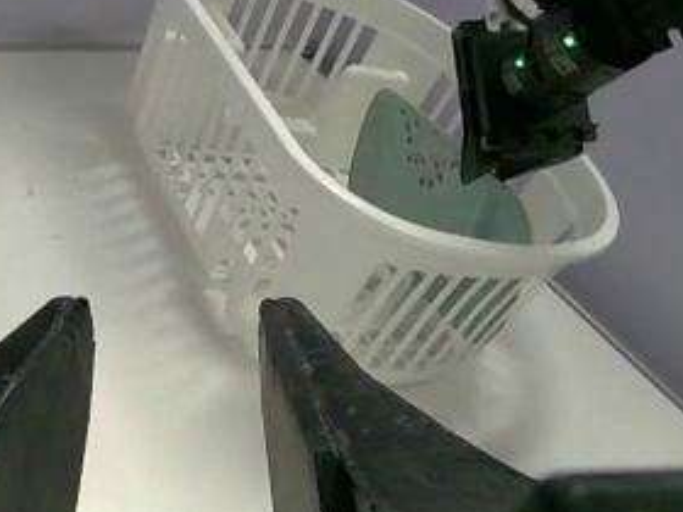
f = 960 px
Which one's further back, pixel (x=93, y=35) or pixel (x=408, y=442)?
Pixel (x=93, y=35).
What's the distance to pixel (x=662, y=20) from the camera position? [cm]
~51.7 cm.
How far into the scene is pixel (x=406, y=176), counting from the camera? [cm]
~77.4 cm.
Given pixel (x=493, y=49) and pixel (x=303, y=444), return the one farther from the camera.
Pixel (x=493, y=49).
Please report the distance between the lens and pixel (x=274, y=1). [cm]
~84.1 cm.
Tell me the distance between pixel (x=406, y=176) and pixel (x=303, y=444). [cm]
~69.0 cm.
